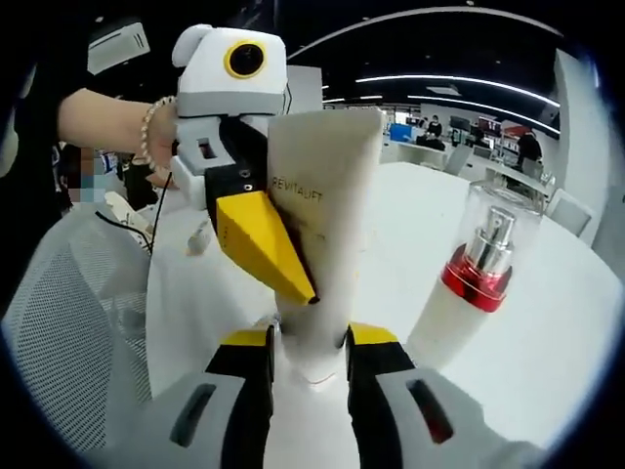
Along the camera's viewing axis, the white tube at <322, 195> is 5.9 cm out.
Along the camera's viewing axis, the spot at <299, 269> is 7.0 cm out.
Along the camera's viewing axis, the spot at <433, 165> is 212.1 cm out.
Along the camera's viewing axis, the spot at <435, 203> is 48.4 cm out.
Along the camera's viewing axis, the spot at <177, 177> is 8.9 cm out.
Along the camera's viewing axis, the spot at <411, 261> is 28.6 cm out.
